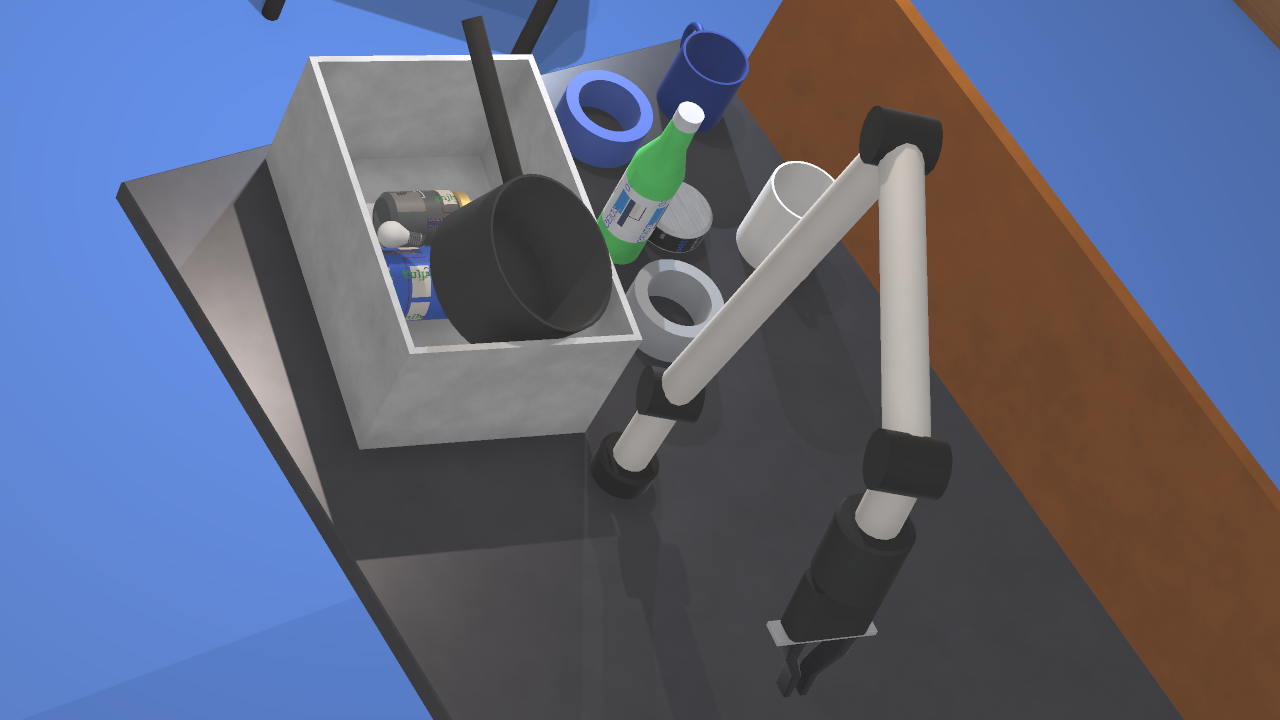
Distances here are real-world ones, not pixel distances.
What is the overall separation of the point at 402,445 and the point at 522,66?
45.2cm

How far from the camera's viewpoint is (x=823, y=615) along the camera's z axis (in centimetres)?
254.0

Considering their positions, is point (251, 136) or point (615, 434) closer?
point (615, 434)

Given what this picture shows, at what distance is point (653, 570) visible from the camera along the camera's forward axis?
3.118m

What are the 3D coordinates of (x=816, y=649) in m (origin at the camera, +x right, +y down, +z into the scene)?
(0.154, 0.252, 2.617)

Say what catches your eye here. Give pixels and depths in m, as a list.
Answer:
- bottle [648,186]: 3.252 m

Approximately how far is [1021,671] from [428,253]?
30.56 inches

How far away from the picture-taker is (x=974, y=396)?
361.5cm

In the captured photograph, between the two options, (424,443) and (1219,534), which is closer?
(424,443)

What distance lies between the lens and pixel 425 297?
3.138 meters

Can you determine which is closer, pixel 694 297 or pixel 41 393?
pixel 694 297

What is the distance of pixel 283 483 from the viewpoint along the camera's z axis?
13.426 ft

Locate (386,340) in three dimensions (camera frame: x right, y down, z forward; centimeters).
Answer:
(-25.3, -1.9, 299.3)

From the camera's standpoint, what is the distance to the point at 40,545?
3.893m

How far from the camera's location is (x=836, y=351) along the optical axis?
11.146 ft

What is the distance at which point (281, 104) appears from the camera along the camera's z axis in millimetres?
4497

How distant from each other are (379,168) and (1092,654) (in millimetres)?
944

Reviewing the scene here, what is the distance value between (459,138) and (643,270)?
0.832 feet
